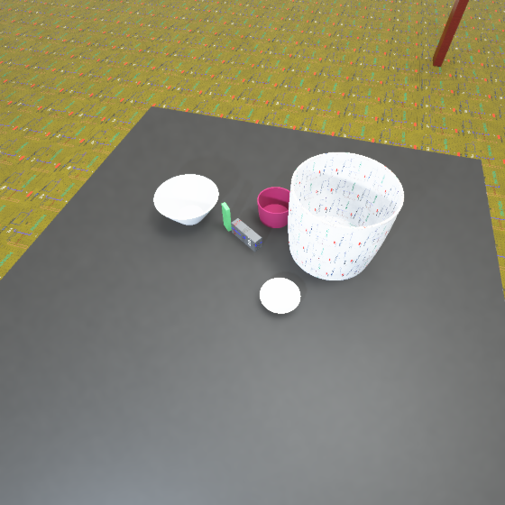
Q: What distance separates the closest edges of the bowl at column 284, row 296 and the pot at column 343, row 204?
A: 46 millimeters
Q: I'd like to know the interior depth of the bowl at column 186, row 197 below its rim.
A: 62 millimeters
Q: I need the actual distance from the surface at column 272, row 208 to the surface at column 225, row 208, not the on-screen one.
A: 143 millimeters
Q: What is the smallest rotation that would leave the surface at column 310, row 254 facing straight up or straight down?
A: 86 degrees
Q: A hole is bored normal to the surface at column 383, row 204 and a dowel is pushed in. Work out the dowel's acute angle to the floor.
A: 2 degrees
